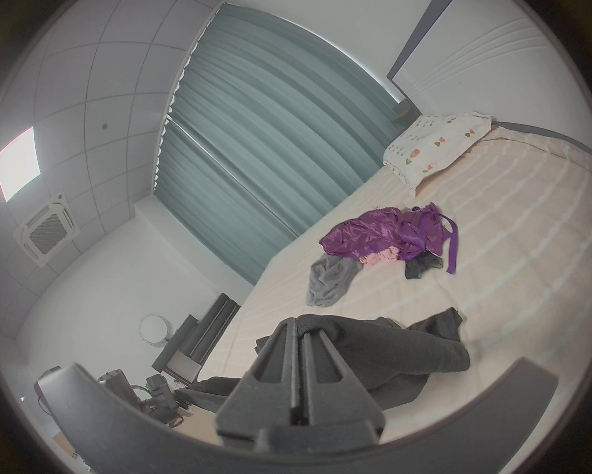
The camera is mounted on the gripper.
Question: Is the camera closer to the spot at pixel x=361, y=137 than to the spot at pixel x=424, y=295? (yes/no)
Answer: No.

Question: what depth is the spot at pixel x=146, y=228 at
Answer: 7.6 ft.

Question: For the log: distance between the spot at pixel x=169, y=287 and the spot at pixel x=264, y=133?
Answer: 9.1 ft.

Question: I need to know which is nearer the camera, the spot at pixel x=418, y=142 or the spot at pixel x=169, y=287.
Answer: The spot at pixel x=418, y=142.

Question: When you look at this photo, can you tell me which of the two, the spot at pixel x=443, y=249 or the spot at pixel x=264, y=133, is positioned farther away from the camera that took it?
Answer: The spot at pixel x=264, y=133.

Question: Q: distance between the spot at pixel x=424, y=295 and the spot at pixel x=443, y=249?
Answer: 0.4 ft.

